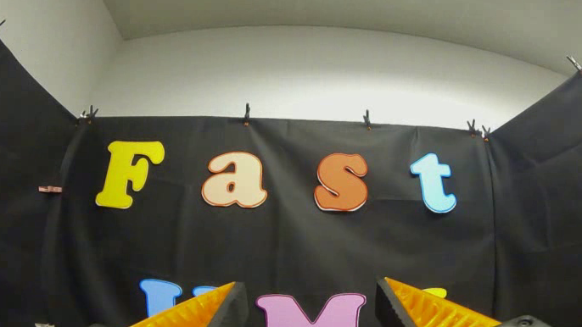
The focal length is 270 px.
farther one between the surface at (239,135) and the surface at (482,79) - the surface at (482,79)
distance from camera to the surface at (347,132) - 1.00 m
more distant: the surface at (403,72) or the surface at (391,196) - the surface at (403,72)
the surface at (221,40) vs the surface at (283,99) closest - the surface at (283,99)
